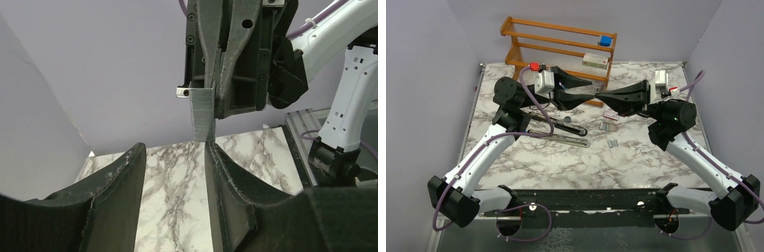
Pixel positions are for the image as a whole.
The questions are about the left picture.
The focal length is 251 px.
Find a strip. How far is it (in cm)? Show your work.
Pixel: (202, 114)
Edge pixels: (192, 115), (213, 114)
Span in the image = √((213 - 192)² + (115 - 114)²) = 21 px
Physical span ≈ 1.2 cm
Depth = focal length · physical span / span in the image = 251 · 1.2 / 21 = 14.3 cm
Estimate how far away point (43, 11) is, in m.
0.698
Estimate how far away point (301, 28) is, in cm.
34.7
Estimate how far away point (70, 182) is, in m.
0.858
